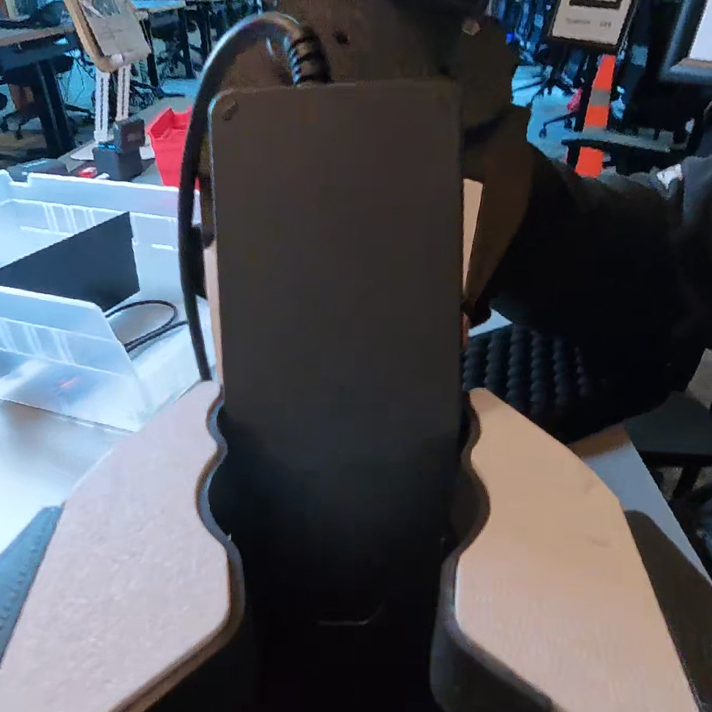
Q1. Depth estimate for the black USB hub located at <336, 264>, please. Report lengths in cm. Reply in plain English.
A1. It's roughly 11.2 centimetres from the lens.

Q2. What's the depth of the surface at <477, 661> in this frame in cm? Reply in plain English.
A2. The depth is 6.5 centimetres.

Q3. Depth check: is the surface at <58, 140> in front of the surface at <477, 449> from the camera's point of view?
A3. No

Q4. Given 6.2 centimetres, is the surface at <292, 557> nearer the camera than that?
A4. No

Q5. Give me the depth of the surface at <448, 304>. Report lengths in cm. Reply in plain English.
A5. I'd say 11.2 centimetres.

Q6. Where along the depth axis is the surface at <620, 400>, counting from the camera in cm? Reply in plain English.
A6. Looks like 40.4 centimetres.

